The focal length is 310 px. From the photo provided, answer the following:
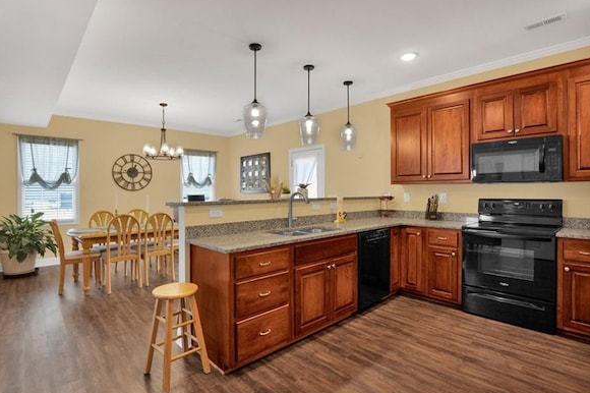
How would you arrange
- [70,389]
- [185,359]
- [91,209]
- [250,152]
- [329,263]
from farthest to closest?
[250,152]
[91,209]
[329,263]
[185,359]
[70,389]

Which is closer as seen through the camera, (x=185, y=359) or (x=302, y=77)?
(x=185, y=359)

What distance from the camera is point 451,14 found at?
8.32 ft

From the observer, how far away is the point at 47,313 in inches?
128

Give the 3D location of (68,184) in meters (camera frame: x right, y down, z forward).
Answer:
(-3.99, -0.21, 5.48)

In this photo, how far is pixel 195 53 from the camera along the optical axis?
10.4 feet

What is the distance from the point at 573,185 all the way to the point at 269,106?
4042 millimetres

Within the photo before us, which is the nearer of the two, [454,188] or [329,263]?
[329,263]

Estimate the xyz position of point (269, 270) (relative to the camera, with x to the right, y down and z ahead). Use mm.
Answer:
(-194, 548, 2340)

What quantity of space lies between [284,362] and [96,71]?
3721 millimetres

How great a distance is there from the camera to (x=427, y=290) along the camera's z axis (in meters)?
3.56

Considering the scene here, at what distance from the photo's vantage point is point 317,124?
133 inches

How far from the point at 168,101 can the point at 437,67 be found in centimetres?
383

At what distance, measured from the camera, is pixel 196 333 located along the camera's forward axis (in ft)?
7.01

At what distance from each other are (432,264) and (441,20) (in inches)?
94.3

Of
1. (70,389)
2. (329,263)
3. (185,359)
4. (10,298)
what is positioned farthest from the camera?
(10,298)

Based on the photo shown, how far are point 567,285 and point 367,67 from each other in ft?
9.32

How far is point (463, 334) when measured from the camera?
277cm

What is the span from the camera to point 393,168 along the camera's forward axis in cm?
411

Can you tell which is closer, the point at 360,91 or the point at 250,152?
the point at 360,91

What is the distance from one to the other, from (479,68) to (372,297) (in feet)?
9.38

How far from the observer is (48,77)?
309cm

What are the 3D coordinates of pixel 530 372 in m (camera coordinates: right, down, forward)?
(1.61, 1.20, 2.20)
